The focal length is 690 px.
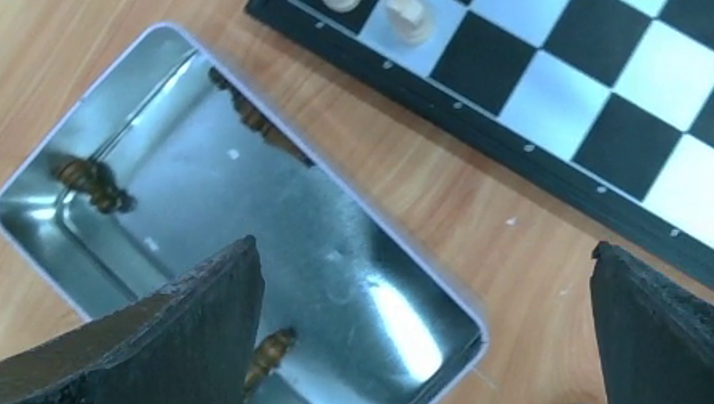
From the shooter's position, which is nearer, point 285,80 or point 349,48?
point 349,48

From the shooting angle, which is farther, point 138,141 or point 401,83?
point 138,141

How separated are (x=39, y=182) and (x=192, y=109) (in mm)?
74

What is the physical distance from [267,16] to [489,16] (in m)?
0.098

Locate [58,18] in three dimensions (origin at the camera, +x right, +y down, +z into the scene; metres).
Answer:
(-0.146, -0.091, 0.353)

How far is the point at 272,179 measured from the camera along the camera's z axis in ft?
1.090

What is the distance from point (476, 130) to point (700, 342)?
0.211 metres

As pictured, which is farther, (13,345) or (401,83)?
(13,345)

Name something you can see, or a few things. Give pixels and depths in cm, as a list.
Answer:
- small metal tray (382, 315): 32.4 cm

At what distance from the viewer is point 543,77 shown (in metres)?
0.288

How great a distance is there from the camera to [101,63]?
13.74 inches

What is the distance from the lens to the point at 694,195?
10.89 inches

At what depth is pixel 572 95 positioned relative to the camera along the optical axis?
0.285 m

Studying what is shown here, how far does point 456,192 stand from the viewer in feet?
1.039

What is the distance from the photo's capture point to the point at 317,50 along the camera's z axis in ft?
1.005

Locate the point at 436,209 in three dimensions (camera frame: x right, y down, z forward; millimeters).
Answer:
(38, 3, 318)

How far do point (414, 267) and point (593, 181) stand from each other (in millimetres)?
90

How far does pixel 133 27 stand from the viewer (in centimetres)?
34.6
